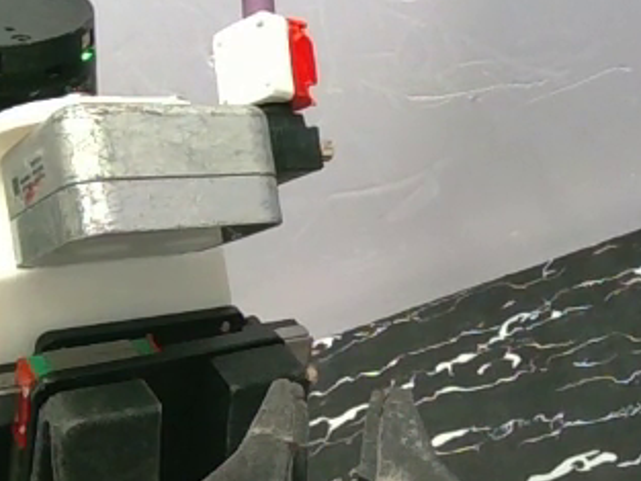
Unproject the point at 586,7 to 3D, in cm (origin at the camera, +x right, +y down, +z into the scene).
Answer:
(18.7, -16.2, 61.7)

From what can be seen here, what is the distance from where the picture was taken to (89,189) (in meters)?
0.152

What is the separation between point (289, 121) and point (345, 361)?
0.465 meters

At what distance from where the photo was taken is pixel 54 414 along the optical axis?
0.176 m

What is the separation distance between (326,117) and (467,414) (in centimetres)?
23.3

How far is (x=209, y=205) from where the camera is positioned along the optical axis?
0.162 metres

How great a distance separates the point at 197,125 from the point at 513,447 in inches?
15.70

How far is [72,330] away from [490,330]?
1.483 ft

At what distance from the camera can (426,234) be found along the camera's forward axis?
0.688m

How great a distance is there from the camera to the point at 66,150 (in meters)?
0.153

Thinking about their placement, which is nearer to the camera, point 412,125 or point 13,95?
point 13,95

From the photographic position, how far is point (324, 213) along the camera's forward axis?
67.4cm

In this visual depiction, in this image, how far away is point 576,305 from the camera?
0.601 metres

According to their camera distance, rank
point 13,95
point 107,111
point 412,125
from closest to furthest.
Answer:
1. point 107,111
2. point 13,95
3. point 412,125

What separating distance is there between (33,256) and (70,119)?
0.100 feet

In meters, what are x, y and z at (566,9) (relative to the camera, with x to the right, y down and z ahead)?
(0.172, -0.161, 0.617)

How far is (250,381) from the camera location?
197 millimetres

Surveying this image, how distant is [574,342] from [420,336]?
11.4 centimetres

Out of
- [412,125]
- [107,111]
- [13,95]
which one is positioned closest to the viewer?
[107,111]

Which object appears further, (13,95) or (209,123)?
(13,95)

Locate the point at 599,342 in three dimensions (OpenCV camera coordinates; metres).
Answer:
(0.181, 0.066, 0.561)

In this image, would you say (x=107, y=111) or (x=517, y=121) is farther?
(x=517, y=121)

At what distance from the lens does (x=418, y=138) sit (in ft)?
2.139
